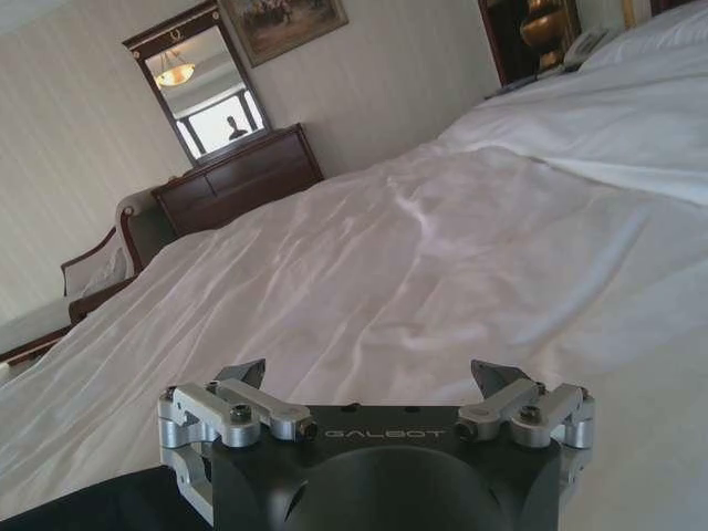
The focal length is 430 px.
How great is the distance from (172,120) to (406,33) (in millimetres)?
1890

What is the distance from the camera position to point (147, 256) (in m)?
3.042

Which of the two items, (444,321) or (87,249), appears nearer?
(444,321)

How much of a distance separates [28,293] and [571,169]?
14.270 feet

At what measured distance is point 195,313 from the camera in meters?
0.749

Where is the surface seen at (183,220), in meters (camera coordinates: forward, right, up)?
(3.126, -1.199, 0.358)

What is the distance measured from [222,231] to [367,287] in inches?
39.94

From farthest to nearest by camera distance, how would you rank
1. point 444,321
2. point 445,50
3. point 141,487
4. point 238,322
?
point 445,50
point 238,322
point 444,321
point 141,487

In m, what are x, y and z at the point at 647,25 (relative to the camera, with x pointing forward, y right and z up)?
(1.402, 0.968, 0.795)

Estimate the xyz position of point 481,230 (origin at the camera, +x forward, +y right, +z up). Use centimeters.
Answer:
(58.1, 17.7, 5.3)

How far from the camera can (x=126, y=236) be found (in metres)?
2.874

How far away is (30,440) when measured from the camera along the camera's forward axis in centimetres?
57.1

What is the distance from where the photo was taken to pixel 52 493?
0.424 meters

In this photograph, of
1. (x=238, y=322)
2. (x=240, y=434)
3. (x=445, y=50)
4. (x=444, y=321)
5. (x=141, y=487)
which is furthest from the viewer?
(x=445, y=50)

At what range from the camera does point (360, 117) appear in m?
3.424

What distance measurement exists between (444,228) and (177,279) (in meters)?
0.737

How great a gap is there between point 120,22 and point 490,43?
2.712 metres

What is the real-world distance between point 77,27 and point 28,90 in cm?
61.1

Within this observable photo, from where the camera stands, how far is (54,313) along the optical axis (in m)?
3.093

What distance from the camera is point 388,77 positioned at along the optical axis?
3340 mm

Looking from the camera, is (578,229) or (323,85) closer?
(578,229)

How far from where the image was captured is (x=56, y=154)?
11.057 feet
